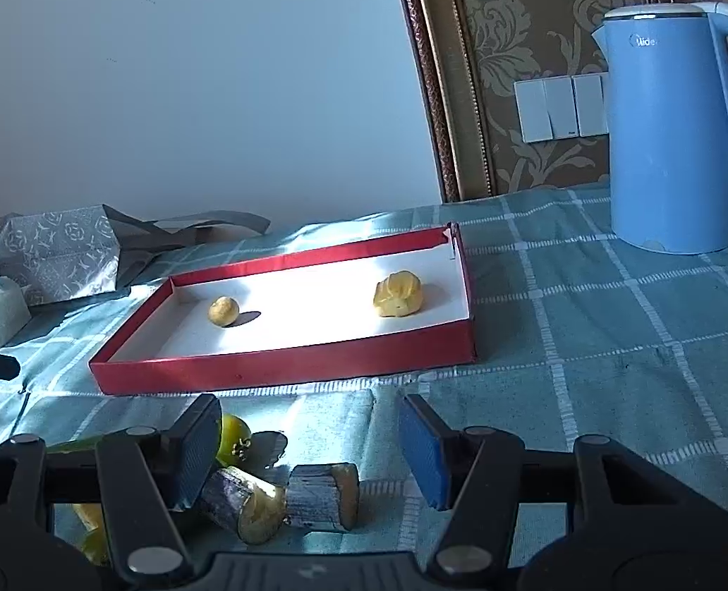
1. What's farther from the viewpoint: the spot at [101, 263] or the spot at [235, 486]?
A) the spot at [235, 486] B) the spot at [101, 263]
B)
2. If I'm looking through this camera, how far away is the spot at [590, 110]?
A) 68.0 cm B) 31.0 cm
A)
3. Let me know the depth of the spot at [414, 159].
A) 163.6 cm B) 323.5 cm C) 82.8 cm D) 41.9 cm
C)
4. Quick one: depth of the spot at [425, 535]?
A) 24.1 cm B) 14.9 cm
A)
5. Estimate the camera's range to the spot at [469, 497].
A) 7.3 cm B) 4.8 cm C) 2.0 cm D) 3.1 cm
A)
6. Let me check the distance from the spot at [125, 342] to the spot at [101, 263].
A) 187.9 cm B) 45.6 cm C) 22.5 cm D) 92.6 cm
C)
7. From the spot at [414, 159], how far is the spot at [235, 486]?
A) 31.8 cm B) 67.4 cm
B)
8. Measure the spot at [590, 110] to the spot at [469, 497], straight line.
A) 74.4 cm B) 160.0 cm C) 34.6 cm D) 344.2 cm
A)
